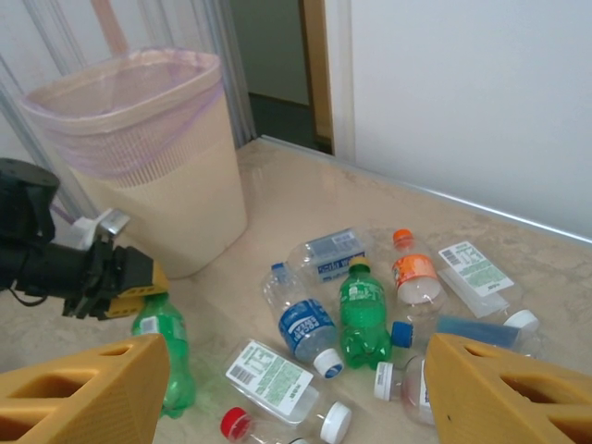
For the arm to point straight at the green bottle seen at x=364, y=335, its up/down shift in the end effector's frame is 9.7 inches down.
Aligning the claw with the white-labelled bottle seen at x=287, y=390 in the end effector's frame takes 0.4 inches to the left and 11.0 inches down.
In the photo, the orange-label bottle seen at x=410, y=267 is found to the right of the gripper.
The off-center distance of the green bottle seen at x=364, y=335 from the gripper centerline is 3.2 inches to the right.
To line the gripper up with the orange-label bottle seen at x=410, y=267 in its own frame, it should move 6.1 inches to the right and 8.2 inches down.
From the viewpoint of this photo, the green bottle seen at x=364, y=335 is 17.1 inches away.
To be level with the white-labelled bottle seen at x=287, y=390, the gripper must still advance 8.1 inches.
